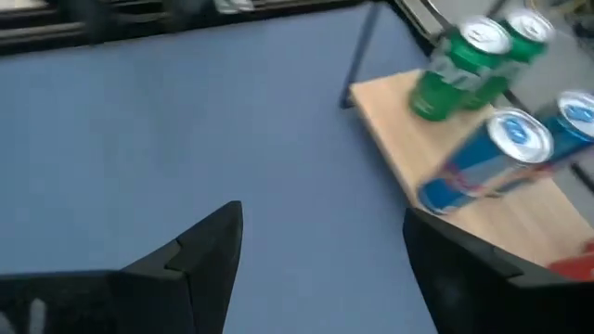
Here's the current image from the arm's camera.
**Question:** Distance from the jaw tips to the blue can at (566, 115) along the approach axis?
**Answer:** 15.7 centimeters

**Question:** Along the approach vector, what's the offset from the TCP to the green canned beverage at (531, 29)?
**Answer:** 25.8 centimeters

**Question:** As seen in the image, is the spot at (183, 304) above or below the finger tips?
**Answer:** Below

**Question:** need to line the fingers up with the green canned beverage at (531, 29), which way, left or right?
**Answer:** Right

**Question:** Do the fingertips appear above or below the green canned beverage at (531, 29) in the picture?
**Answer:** Below

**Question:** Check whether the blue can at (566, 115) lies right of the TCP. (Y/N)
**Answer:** Y

